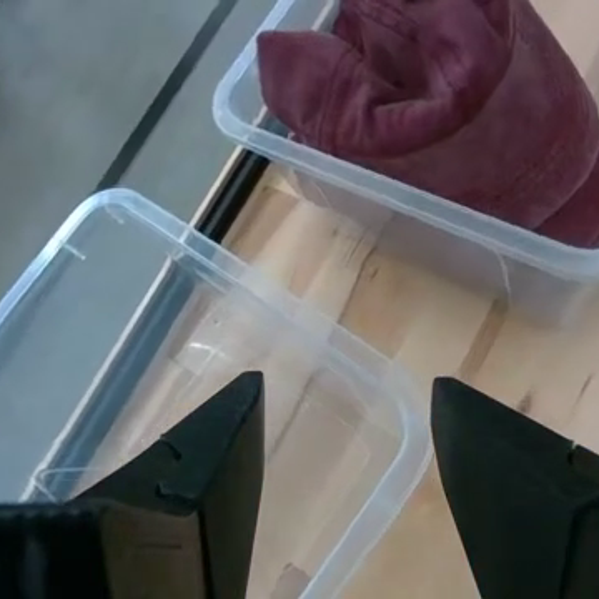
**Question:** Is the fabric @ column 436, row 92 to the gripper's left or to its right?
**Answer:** right

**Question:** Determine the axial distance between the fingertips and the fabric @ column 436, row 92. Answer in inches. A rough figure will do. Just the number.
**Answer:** 9

